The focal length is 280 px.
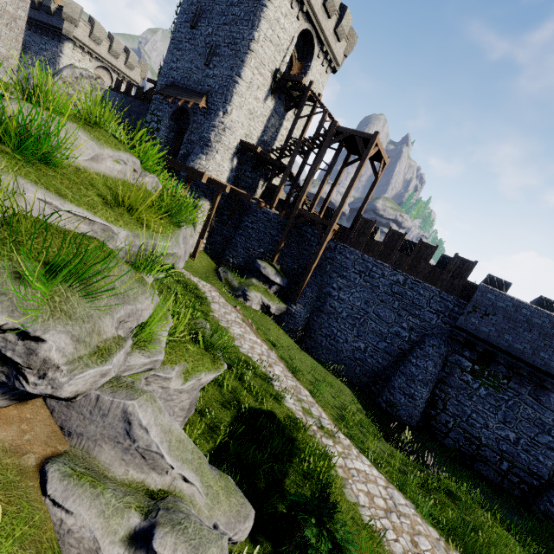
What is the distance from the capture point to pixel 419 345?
16.2 m

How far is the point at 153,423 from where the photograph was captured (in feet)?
9.84

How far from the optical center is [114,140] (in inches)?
205

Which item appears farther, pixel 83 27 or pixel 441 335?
pixel 83 27

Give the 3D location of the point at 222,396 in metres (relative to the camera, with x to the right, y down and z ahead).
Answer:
(-1.58, 3.50, 8.08)

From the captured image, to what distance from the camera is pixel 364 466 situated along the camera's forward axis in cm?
812

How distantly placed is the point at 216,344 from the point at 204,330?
0.60m

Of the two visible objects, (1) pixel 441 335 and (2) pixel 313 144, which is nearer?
(1) pixel 441 335

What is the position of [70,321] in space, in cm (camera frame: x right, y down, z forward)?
(-184, 40, 246)

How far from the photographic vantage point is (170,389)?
4.89 meters

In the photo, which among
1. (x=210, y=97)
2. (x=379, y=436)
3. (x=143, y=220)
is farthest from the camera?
(x=210, y=97)

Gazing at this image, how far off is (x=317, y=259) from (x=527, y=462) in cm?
1519

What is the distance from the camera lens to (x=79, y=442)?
3000mm

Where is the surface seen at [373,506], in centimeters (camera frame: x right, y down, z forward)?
(241, 573, 691)

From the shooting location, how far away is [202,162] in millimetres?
20547

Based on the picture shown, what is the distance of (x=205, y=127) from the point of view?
20.8 m

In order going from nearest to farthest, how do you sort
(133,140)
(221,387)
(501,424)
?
1. (133,140)
2. (221,387)
3. (501,424)

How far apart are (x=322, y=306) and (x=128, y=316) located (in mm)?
17232

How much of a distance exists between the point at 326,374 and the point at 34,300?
637 inches

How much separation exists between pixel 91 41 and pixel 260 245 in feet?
115

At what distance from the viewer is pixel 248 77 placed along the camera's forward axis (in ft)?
65.0

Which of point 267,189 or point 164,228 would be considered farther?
point 267,189

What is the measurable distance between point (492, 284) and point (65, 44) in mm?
48353
